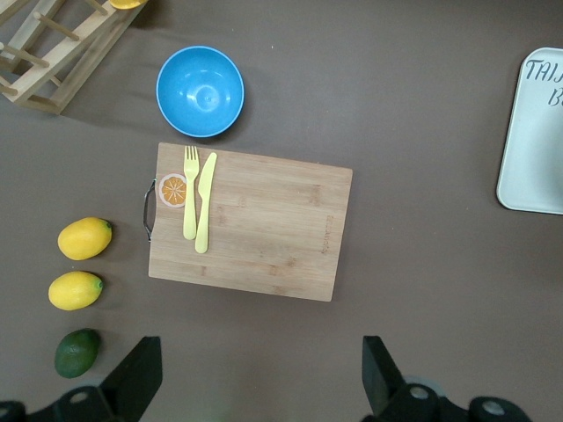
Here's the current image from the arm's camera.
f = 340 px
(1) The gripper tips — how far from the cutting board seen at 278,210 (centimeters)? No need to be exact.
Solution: 42cm
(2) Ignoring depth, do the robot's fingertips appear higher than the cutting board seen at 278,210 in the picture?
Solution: no
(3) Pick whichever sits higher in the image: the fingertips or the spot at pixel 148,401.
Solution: the fingertips
